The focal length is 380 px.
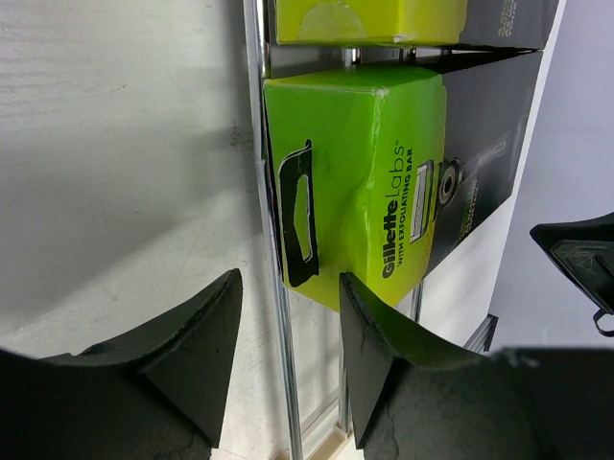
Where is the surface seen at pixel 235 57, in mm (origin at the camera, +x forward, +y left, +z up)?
(169, 31, 80)

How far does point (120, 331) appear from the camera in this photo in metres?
0.17

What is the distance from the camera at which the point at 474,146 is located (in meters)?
0.20

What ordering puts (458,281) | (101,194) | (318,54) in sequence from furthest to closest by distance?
(458,281)
(318,54)
(101,194)

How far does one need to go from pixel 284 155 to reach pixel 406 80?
0.05 metres

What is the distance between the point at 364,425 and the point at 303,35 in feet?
0.41

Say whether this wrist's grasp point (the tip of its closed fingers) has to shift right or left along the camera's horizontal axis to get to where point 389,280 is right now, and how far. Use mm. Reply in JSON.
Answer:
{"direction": "right", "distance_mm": 42}

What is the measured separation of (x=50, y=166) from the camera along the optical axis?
128 mm

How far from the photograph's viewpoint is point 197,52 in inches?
6.09

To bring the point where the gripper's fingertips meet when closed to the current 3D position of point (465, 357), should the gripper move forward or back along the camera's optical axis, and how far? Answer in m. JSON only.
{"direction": "back", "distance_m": 0.081}

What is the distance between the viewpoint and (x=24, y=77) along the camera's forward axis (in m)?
0.12

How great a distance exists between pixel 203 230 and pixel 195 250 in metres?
0.01

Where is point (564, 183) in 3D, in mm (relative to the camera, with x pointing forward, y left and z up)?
(679, -473, 93)

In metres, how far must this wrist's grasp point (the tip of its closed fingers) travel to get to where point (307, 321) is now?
0.14

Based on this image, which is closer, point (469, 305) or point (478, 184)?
point (478, 184)

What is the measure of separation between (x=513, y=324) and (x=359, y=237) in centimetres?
83.0

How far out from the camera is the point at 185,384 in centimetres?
7.9

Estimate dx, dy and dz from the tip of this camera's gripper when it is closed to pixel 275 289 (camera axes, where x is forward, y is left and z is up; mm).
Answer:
(58, 11, -13)

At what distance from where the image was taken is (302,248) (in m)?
0.16

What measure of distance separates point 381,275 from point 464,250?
41.6 cm

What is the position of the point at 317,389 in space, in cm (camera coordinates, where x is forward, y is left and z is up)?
(31.8, -1.0, -13.1)

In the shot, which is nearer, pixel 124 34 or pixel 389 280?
pixel 124 34

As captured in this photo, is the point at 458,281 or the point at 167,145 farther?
the point at 458,281

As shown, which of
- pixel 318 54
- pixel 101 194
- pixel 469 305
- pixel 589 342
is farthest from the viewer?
pixel 589 342

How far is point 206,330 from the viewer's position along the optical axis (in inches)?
3.73

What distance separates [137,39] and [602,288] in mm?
397

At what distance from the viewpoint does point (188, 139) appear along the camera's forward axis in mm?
163
